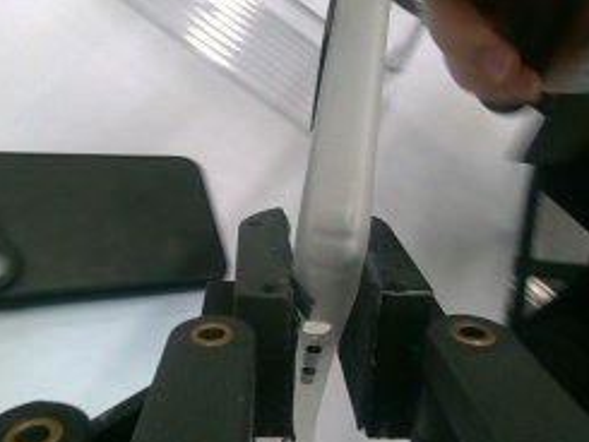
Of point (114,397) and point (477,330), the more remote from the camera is point (114,397).
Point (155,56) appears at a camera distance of 0.329 m.
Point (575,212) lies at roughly 0.458 m from the camera.
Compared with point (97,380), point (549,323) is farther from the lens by 0.155 m.
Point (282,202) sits 0.316 m from the camera.
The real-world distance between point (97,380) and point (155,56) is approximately 0.207 m.
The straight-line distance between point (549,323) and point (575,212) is 0.133 m.
